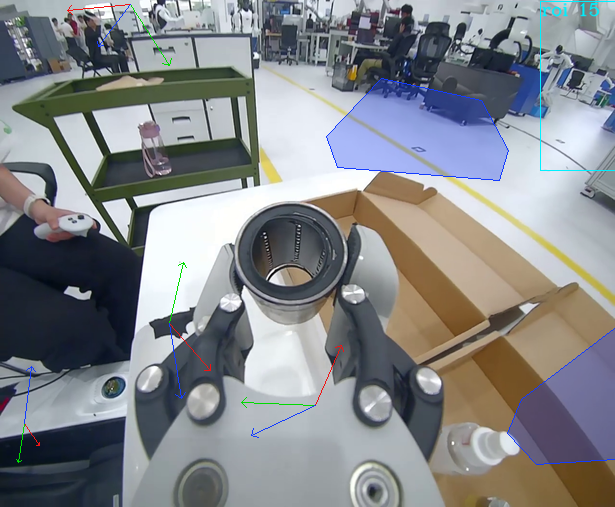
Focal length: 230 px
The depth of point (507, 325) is 10 in.
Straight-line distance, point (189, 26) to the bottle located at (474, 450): 210 in.
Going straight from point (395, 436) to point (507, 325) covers 13 in.
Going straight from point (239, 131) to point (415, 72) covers 137 in.
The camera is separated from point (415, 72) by 127 in.
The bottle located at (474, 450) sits 6 in from the camera.
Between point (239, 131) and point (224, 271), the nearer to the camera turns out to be point (224, 271).
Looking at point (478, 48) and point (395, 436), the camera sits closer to point (395, 436).
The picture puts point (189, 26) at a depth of 138 in.
